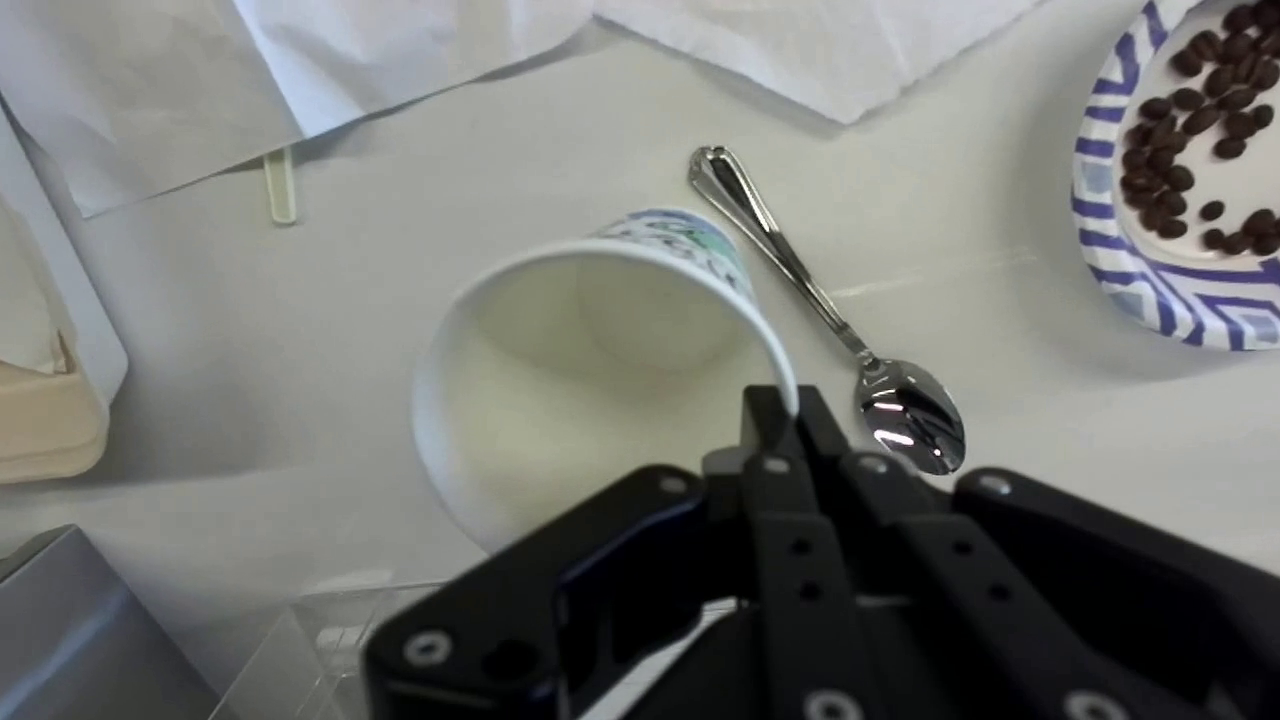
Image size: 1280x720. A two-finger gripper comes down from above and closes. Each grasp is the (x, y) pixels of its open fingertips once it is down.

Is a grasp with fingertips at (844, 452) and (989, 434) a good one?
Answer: Yes

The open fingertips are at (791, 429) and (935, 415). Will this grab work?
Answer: No

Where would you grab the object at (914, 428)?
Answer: [[856, 440], [953, 363]]

